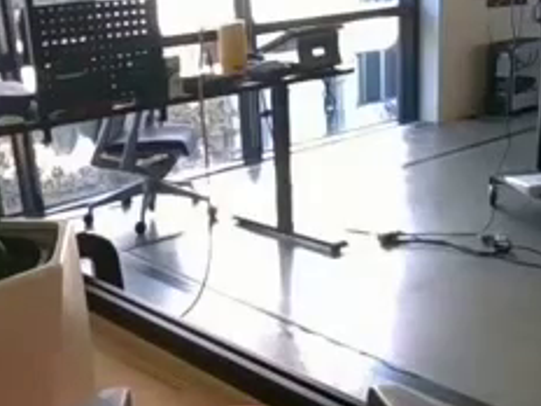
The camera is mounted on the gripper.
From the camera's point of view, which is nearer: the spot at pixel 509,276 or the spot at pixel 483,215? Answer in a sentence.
Of the spot at pixel 509,276 and the spot at pixel 483,215, nearest the camera position is the spot at pixel 509,276.
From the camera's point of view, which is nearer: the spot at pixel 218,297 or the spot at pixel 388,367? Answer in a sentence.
Of the spot at pixel 218,297 and the spot at pixel 388,367, nearest the camera position is the spot at pixel 388,367.
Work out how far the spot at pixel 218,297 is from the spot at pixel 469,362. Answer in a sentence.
distance from the spot at pixel 218,297 to the spot at pixel 469,362 is roughly 3.1 ft
